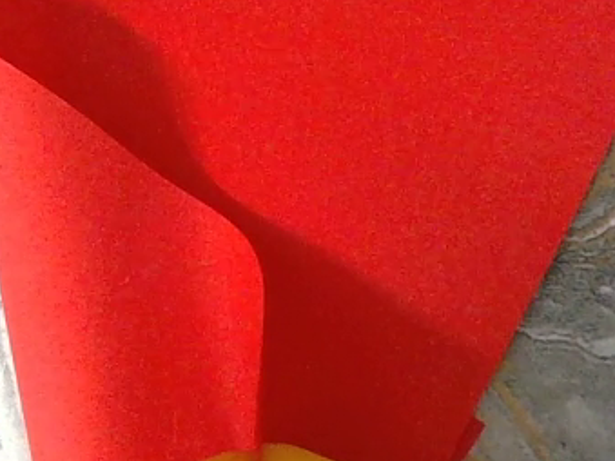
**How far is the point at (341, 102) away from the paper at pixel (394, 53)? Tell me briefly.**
About 0.9 cm, straight-line.

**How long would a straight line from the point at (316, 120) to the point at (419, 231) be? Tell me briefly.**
Approximately 2.1 cm.

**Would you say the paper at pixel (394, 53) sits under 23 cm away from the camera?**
yes

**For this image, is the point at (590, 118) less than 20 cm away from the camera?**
yes

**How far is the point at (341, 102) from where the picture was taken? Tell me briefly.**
9.7 cm from the camera.

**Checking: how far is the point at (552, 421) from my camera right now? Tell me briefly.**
It's 8.7 cm away.

